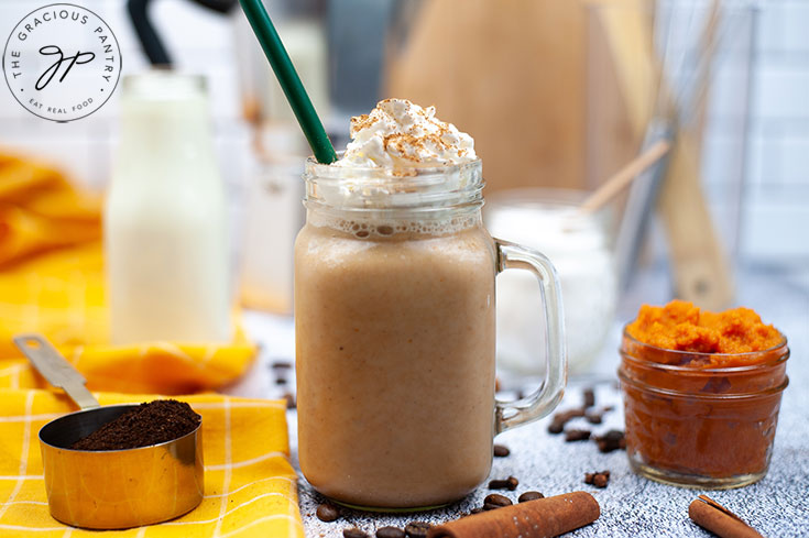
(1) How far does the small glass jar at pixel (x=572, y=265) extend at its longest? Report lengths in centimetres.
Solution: 10.1 centimetres.
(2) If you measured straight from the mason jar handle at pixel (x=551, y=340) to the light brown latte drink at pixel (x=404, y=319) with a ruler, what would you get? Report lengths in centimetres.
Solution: Looks like 8.1 centimetres.
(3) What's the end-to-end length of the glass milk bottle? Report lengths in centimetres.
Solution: That's around 14.1 centimetres.
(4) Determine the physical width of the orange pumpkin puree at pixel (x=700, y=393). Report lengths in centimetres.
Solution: It measures about 6.8 centimetres.
